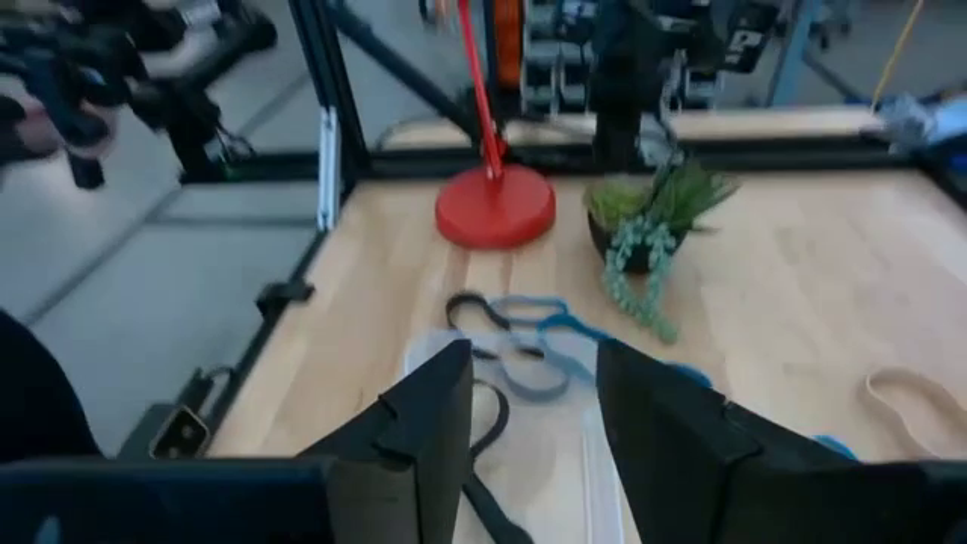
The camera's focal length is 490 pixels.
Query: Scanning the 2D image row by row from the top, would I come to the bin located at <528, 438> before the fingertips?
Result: No.
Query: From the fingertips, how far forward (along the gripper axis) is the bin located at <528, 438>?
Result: 21 centimetres.
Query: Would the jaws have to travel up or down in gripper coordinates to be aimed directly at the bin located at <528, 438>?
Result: Down.
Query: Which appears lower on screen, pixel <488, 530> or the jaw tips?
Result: Pixel <488, 530>.
